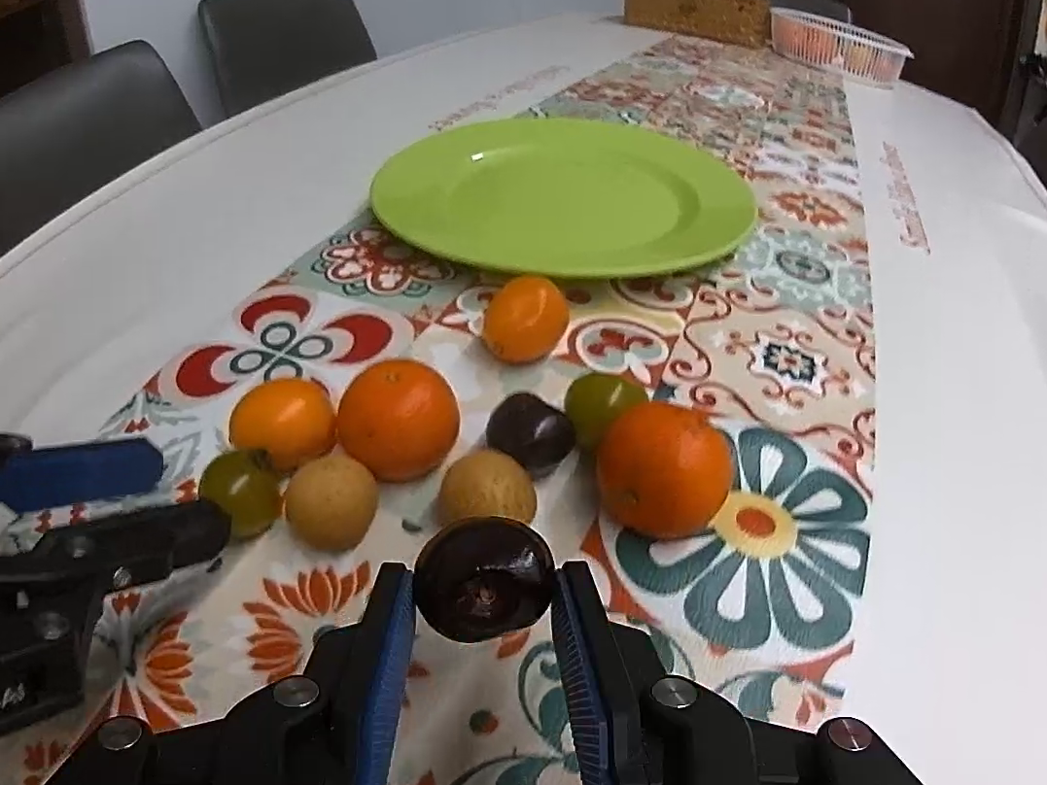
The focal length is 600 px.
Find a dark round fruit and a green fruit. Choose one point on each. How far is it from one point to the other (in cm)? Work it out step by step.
Dark round fruit: at (536, 434), depth ≈ 18.4 cm
Green fruit: at (596, 394), depth ≈ 19.1 cm
Gap in the image plane ≈ 2.4 cm
Depth gap = 19.1 − 18.4 = 0.7 cm
Total distance = √(gap in the image plane² + depth gap²) = √(2.4² + 0.7²) = 2.5 cm
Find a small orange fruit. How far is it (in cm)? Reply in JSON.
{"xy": [666, 469], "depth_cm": 15.7}
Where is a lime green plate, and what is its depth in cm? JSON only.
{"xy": [558, 197], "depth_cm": 33.3}
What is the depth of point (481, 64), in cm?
63.2
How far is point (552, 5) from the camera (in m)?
1.70
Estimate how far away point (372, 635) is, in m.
0.09
